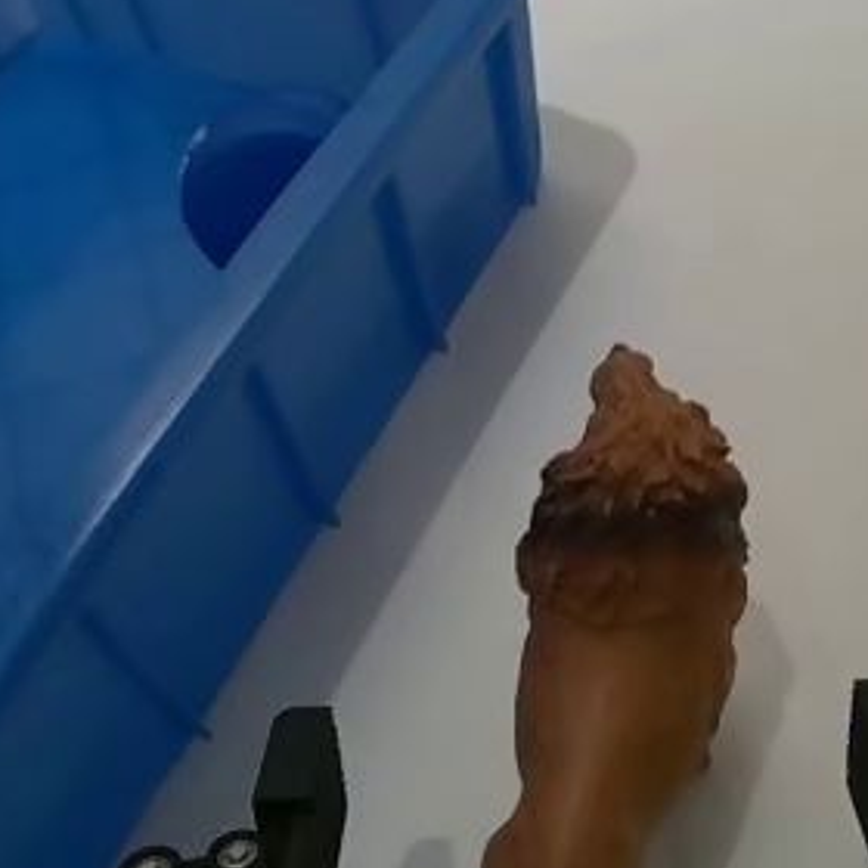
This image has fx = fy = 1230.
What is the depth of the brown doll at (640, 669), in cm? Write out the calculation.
Physical span: about 3.1 cm
Opposite edges: (523, 657), (732, 680)
Apparent span = sqrt((732 - 523)^2 + (680 - 657)^2) = 210 px
Distance = focal length * physical span / apparent span = 1230 * 3.1 / 210 = 18.2 cm
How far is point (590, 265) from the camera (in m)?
0.281
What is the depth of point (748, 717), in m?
0.216
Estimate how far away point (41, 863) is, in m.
0.186
